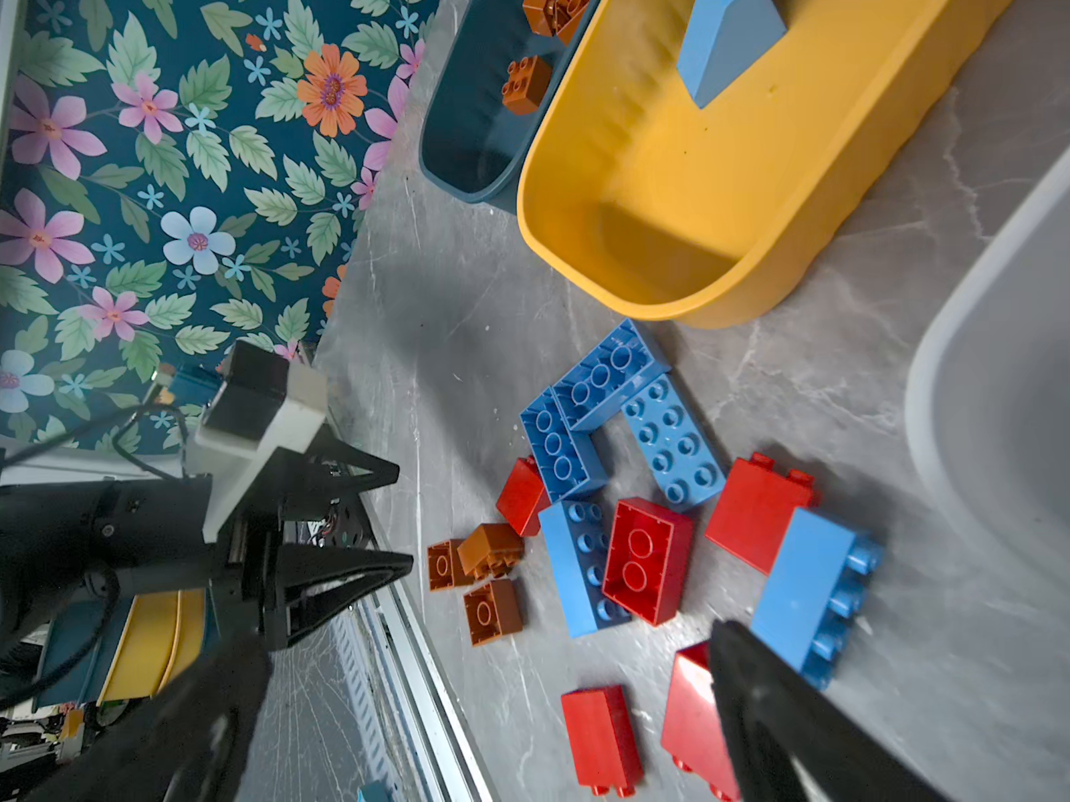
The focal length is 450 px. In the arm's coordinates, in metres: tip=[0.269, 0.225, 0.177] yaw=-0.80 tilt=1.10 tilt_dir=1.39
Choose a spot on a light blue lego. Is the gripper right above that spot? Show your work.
Light blue lego: pixel (812, 597)
Going straight down, the gripper lands at: (760, 607)
Error right in the picture ≈ 0.028 m
Error up in the picture ≈ 0.006 m
Picture right, in the arm's axes = (cos(yaw), sin(yaw)) = (cos(-0.80), sin(-0.80)) = (0.697, -0.717)
Picture up, in the arm's axes = (-sin(yaw), cos(yaw)) = (0.717, 0.697)
Move = error right · picture right + error up · picture up = 0.028 · (0.697, -0.717) + 0.006 · (0.717, 0.697) = (0.024, -0.016) m
New position = tip + move = (0.269, 0.225) + (0.024, -0.016) = (0.293, 0.209) m
Distance to move = √(0.024² + (-0.016)²) = 0.029 m
Lined up (within 0.02 m)? 0.029 ≥ 0.02, so no
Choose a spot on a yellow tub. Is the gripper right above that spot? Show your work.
Yellow tub: pixel (683, 207)
Going straight down, the gripper lands at: (760, 607)
Error right in the picture ≈ 0.001 m
Error up in the picture ≈ 0.197 m
Picture right, in the arm's axes = (cos(yaw), sin(yaw)) = (cos(-0.80), sin(-0.80)) = (0.697, -0.717)
Picture up, in the arm's axes = (-sin(yaw), cos(yaw)) = (0.717, 0.697)
Move = error right · picture right + error up · picture up = 0.001 · (0.697, -0.717) + 0.197 · (0.717, 0.697) = (0.142, 0.137) m
New position = tip + move = (0.269, 0.225) + (0.142, 0.137) = (0.411, 0.362) m
Distance to move = √(0.142² + 0.137²) = 0.197 m
Lined up (within 0.02 m)? 0.197 ≥ 0.02, so no
